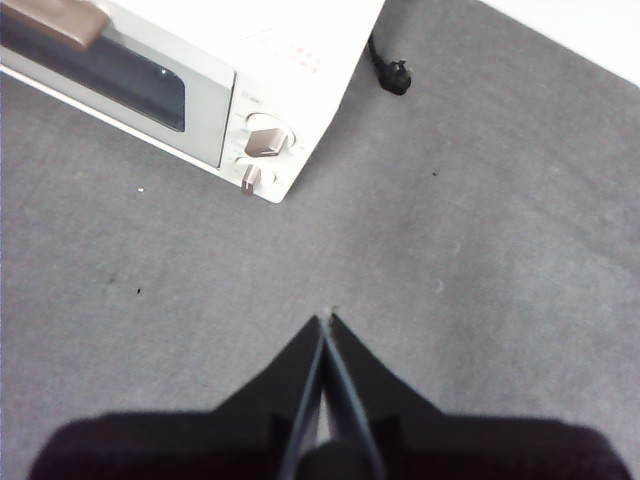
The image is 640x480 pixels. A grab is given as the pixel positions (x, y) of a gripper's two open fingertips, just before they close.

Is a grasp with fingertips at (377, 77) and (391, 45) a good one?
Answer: No

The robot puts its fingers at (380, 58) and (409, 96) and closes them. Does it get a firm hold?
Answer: No

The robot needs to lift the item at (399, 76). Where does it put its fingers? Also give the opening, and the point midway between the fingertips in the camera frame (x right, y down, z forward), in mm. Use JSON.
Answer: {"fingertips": [[385, 92], [396, 58]], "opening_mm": 53, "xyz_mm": [77, -201, 557]}

